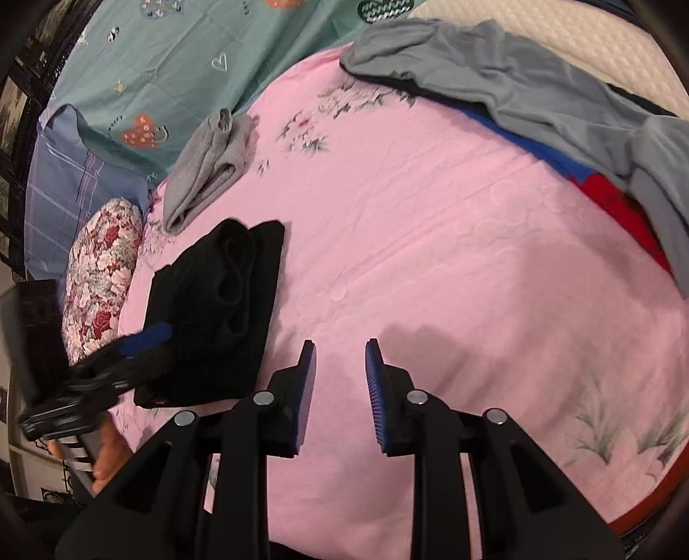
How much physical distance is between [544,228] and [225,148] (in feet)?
1.606

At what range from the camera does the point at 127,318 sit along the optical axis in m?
0.533

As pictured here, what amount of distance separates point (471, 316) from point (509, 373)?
1.69 inches

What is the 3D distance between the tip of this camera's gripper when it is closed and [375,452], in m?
0.068

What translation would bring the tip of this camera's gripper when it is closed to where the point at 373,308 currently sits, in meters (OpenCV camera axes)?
(0.022, -0.017, 0.058)

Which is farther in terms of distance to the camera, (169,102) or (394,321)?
(169,102)

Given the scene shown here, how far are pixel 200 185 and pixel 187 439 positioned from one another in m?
0.479

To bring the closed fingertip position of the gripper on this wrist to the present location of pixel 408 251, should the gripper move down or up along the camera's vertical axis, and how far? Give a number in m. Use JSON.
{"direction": "up", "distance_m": 0.059}

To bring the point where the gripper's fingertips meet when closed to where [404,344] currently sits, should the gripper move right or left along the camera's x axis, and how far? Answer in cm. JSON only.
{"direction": "right", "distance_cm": 3.9}

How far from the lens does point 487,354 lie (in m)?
0.131

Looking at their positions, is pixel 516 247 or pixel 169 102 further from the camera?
pixel 169 102

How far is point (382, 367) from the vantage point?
10.1cm

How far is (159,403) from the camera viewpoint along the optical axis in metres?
0.250

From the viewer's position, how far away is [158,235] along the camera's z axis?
553 millimetres

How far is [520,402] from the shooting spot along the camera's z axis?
0.108 metres

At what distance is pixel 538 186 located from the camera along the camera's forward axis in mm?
157

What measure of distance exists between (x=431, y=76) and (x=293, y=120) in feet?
0.855

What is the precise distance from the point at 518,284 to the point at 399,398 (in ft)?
0.372

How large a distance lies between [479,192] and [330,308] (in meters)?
0.153

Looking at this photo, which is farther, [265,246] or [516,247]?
[265,246]

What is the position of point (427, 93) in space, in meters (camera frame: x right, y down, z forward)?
(0.111, -0.242, 0.265)

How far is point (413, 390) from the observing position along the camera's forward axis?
86 mm

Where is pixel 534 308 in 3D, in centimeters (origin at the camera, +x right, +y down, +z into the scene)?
(11.4, 1.6, 12.6)

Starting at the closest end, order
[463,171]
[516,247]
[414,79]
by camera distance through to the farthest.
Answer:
1. [516,247]
2. [463,171]
3. [414,79]

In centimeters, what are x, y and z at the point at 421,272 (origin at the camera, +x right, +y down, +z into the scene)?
(5.6, -0.7, 18.0)

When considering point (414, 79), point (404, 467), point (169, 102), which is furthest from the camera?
point (169, 102)

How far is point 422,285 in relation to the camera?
0.175 metres
